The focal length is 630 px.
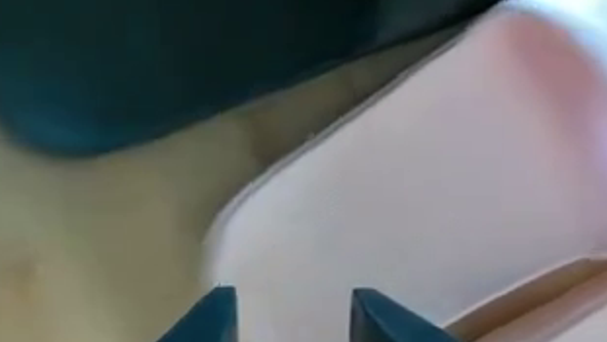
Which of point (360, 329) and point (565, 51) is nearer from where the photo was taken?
point (360, 329)

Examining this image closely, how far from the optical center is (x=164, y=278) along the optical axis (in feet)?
0.737

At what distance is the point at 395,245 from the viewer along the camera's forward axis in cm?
22.0

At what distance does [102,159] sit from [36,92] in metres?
0.031

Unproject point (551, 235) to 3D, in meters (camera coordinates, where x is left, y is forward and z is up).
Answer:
(-0.086, 0.229, -0.023)

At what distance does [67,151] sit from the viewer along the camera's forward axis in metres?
0.211

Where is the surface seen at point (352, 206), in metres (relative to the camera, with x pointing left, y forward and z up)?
(-0.016, 0.217, -0.012)

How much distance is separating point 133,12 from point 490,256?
0.489 feet

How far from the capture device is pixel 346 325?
214mm

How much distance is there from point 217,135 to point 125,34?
0.048m

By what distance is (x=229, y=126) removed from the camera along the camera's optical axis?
234 mm

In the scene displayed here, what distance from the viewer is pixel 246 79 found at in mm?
221

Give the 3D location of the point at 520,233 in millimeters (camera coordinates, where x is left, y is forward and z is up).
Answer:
(-75, 228, -22)

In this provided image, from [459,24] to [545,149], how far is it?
5.5cm

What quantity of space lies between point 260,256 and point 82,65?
0.289 ft

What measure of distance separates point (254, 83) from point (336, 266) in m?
0.069

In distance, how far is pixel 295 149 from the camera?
0.784 ft

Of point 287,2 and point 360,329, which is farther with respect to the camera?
point 287,2

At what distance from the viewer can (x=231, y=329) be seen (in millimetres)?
86

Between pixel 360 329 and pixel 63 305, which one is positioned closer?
pixel 360 329

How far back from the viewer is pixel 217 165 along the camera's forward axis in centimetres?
23.2
